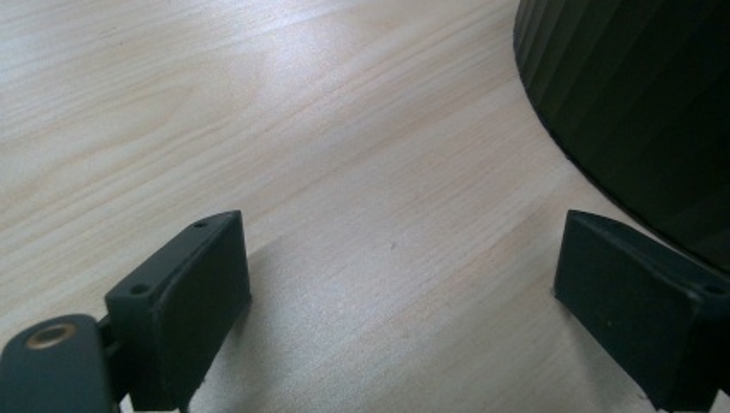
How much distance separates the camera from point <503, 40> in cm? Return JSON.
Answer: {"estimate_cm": 15.0}
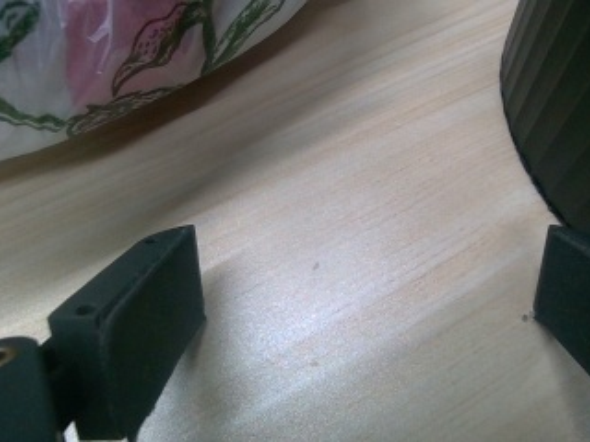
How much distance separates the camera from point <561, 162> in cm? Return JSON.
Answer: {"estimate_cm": 9.9}
